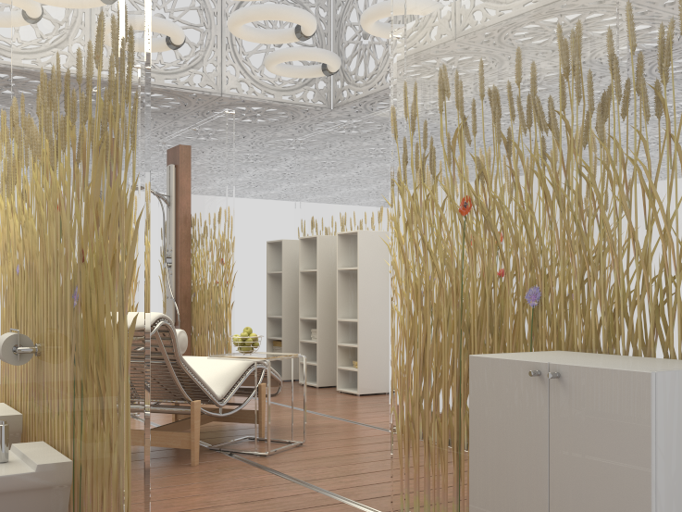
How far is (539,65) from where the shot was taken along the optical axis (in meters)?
2.61

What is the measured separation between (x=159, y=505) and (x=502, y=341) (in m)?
1.67

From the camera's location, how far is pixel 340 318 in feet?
24.8

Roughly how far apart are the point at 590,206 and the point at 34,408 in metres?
2.05

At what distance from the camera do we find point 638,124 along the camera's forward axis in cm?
229

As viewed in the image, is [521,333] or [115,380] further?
[521,333]

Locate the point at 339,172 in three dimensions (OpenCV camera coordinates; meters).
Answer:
(-0.02, -0.83, 8.26)

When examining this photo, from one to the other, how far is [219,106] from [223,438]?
13.8 feet

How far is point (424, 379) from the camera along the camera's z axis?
9.98 ft

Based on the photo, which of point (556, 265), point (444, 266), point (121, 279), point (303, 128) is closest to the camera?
point (121, 279)

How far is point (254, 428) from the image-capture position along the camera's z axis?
548cm

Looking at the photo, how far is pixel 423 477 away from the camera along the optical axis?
9.93 feet

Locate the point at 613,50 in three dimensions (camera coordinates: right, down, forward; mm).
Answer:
(766, -578, 2374)

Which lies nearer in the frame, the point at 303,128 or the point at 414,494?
the point at 414,494

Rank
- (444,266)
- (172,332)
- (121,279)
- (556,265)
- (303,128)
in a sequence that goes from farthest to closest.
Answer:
(303,128), (172,332), (444,266), (556,265), (121,279)

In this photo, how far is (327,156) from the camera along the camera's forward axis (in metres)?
8.46

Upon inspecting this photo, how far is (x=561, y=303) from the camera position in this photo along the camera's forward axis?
2500mm

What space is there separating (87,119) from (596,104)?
148cm

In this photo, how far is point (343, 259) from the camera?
7.62 meters

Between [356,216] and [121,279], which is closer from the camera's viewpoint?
[121,279]

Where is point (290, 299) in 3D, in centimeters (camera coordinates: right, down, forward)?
(-53, 45, 850)

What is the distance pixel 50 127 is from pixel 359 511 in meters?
1.93

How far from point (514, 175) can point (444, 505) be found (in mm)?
1192
